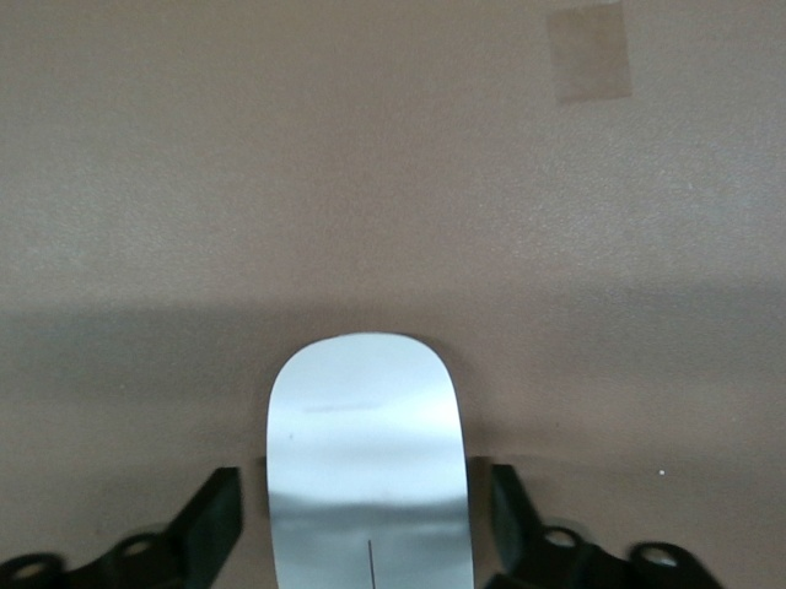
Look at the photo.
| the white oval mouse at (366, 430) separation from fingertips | 3.3 cm. |
